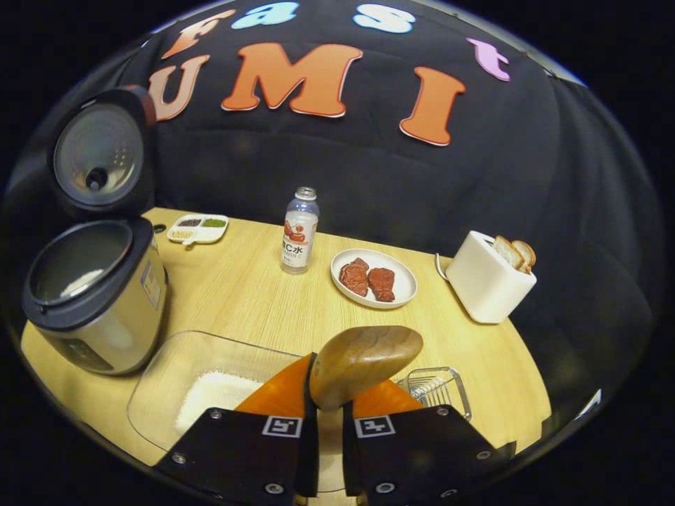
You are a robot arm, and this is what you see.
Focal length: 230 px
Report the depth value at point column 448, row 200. 63.2 cm
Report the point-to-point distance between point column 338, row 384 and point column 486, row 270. 47.2 cm
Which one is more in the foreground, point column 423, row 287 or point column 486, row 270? point column 486, row 270
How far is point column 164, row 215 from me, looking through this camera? 58.8 cm
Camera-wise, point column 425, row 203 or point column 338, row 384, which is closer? point column 338, row 384
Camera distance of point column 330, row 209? 66.2 cm
